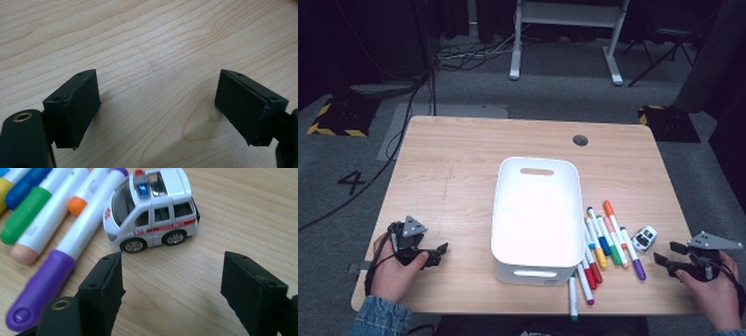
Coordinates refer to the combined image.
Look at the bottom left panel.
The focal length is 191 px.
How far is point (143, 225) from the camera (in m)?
0.112
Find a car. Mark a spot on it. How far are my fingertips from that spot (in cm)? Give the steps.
Where the fingertips would meet: at (170, 262), depth: about 11.2 cm
Car: at (152, 208), depth: about 10.5 cm
Forward = object depth - fingertip depth = 10.5 - 11.2 = -0.7 cm
Right of the fingertips: about -1.1 cm
Down from the fingertips: about -3.0 cm
Distance = sqrt(forward^2 + right^2 + down^2) = sqrt((-0.7)^2 + (-1.1)^2 + (-3.0)^2) = 3.3 cm
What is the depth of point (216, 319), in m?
0.113
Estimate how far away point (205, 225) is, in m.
0.145
